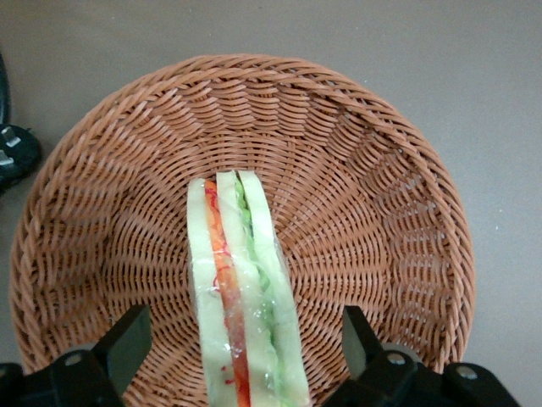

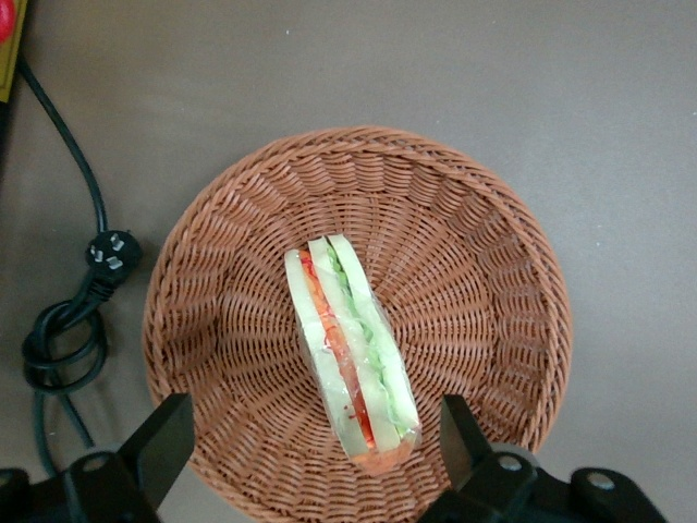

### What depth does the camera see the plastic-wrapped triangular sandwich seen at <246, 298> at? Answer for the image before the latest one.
Approx. 165 mm.

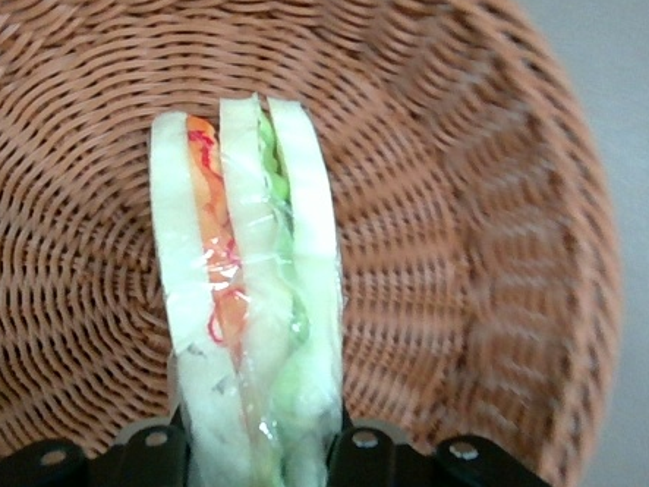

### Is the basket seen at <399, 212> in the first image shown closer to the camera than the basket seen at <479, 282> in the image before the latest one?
Yep.

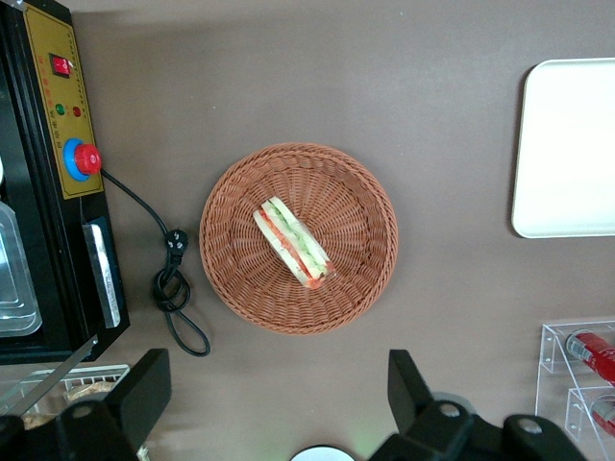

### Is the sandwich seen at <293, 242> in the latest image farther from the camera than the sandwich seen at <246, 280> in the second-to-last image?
Yep.

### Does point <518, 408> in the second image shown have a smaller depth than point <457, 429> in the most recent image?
Nope.

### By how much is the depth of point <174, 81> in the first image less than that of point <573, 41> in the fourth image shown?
342 mm.

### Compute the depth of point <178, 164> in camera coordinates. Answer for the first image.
Approx. 239 mm.

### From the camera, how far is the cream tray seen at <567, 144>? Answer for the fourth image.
Approx. 567 mm.

